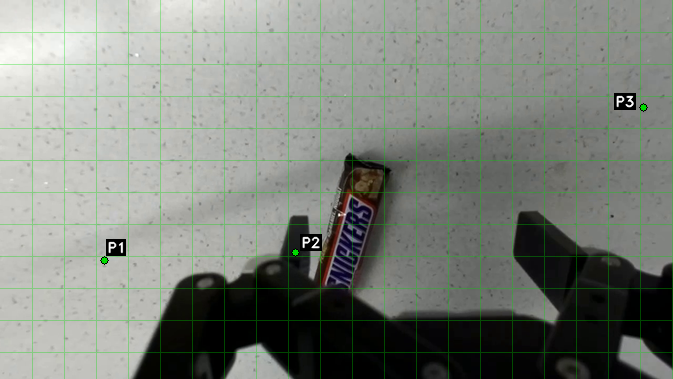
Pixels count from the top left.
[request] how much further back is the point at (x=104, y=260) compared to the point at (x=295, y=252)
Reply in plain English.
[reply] The extra depth of the point at (x=104, y=260) over the point at (x=295, y=252) is 15.9 cm.
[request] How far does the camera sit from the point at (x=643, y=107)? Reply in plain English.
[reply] From the lens, the point at (x=643, y=107) is about 28.8 cm away.
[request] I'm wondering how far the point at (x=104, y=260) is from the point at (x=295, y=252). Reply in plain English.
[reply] From the point at (x=295, y=252) to the point at (x=104, y=260) it is 22.9 cm.
